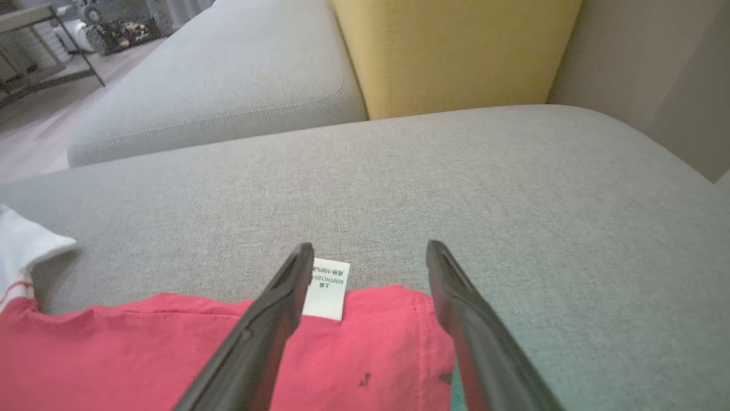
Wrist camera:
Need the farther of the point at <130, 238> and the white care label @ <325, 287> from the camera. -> That would be the point at <130, 238>.
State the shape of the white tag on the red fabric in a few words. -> A small rectangle
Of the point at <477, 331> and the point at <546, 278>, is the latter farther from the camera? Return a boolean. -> true
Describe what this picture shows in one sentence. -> Two dark gripper fingers reach toward a red piece of fabric with a white tag, lying on a grey upholstered seat with a yellow cushion behind it.
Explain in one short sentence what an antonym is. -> An antonym is a word that means the opposite of another word.
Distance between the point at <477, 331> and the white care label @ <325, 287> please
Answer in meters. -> I get 0.109 meters.
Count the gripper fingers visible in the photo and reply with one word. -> Two
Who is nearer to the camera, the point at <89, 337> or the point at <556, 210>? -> It looks like the point at <89, 337> is nearer.
